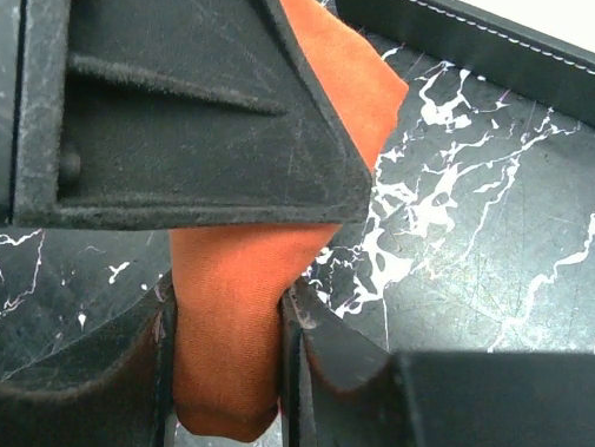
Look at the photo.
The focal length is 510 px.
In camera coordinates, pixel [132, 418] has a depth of 70 mm.
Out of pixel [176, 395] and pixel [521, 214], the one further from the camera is pixel [521, 214].
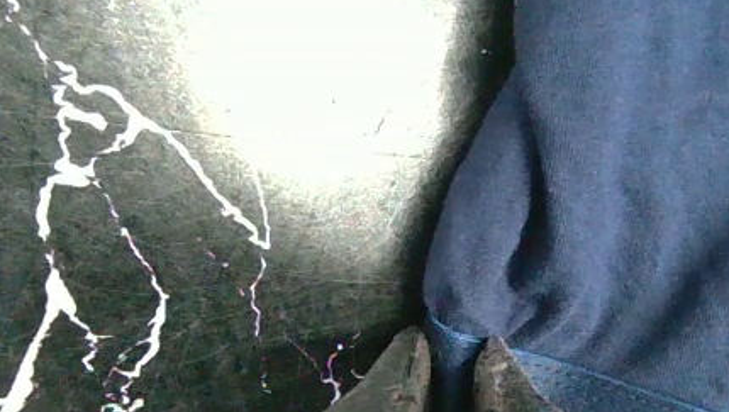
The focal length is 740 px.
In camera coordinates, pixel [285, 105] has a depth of 123 mm.
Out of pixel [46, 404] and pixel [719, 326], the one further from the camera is pixel [719, 326].
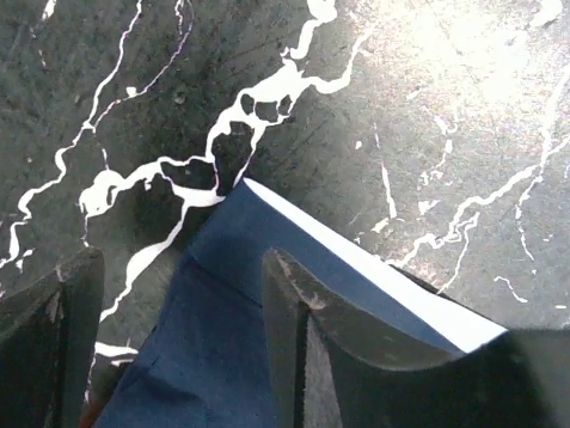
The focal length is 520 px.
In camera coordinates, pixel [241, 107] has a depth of 165 mm.
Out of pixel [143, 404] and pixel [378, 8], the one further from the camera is pixel [143, 404].
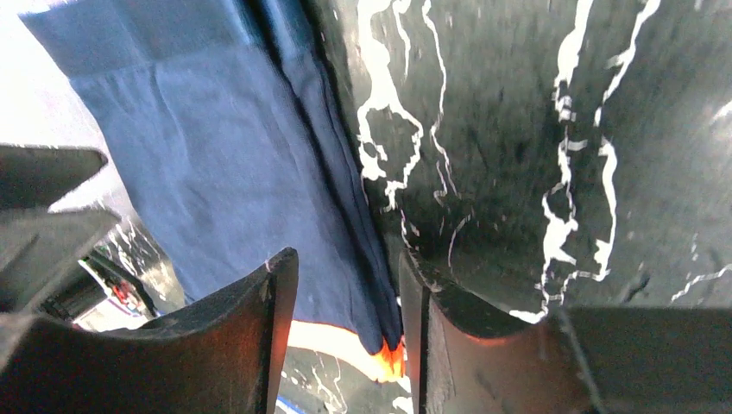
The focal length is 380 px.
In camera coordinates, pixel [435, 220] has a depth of 134 mm.
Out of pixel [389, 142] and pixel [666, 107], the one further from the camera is pixel [389, 142].
